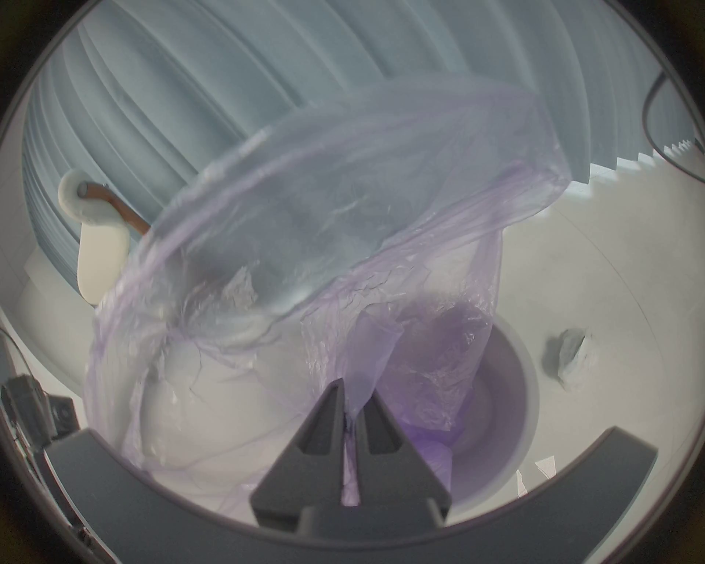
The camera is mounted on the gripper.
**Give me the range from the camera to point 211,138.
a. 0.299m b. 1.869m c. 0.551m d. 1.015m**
a

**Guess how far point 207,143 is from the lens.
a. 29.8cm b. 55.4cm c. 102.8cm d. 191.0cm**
a

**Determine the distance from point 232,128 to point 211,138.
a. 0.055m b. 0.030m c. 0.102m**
a

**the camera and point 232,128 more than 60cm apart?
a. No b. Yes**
a

